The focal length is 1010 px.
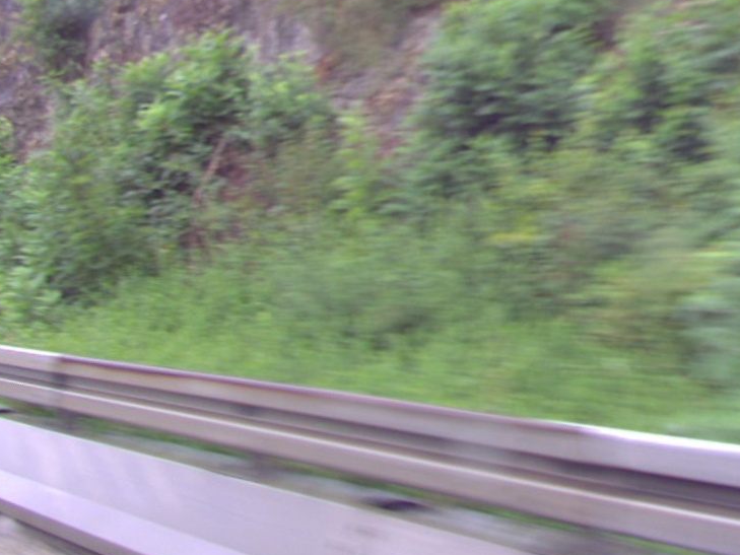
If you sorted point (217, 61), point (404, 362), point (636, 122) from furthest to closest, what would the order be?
point (217, 61), point (636, 122), point (404, 362)

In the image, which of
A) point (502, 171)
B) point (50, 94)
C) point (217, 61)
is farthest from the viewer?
point (50, 94)

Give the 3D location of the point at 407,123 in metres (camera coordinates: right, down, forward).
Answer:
(0.40, -1.54, 10.54)

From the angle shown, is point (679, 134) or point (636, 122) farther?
point (636, 122)

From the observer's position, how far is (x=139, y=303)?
468 inches

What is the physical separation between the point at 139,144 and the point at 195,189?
250 centimetres

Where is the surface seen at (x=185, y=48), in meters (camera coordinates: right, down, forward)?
(-2.97, -3.71, 17.71)

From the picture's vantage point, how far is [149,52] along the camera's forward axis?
18.7m

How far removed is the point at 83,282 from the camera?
13618 millimetres

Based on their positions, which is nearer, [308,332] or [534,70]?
[308,332]

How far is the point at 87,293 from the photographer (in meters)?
13.3

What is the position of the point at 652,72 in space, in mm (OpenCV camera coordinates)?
(2473, -1753, 8595)

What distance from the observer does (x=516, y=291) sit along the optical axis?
23.6ft

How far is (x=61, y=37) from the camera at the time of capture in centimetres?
2307

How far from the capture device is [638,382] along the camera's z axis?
588 cm

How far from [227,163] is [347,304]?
7645mm

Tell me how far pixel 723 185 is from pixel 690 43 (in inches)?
72.7

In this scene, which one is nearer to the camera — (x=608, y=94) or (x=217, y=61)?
(x=608, y=94)

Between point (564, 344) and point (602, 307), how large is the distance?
13.9 inches

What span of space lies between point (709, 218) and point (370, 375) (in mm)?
2656

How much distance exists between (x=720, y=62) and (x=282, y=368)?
434 cm

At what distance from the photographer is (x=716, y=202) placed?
7.29 metres

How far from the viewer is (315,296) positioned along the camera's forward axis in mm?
8979
